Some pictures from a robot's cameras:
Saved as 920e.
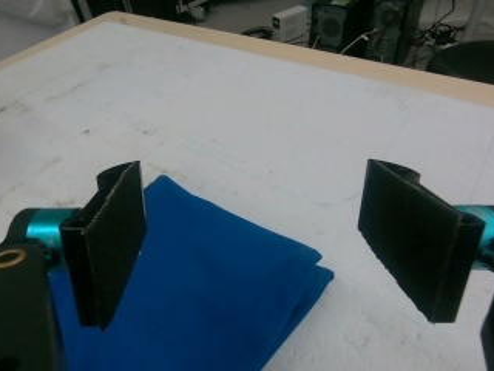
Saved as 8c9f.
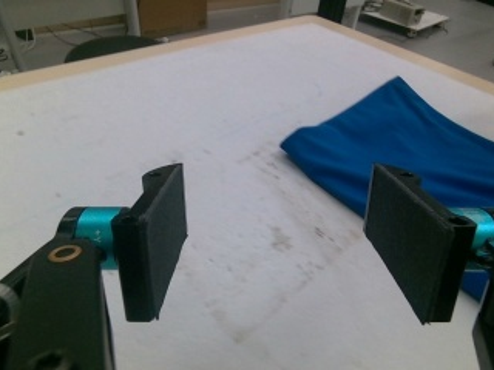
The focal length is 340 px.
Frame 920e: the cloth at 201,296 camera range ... 0.22 metres
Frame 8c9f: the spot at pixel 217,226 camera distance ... 0.25 metres
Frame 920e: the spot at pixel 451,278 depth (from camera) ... 0.08 metres
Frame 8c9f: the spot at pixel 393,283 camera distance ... 0.22 metres
